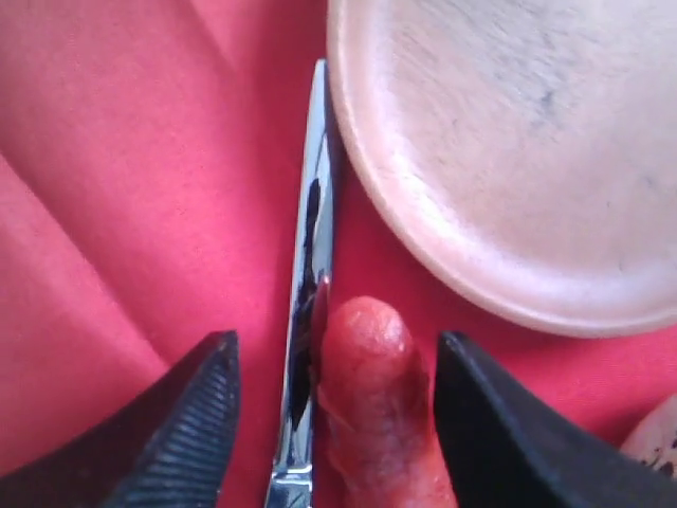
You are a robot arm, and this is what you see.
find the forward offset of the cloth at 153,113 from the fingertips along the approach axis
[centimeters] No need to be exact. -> About 3 centimeters along the axis.
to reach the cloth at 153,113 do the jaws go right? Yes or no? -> No
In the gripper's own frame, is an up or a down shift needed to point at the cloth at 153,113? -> Move the gripper up.
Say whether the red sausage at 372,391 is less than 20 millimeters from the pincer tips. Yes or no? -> Yes
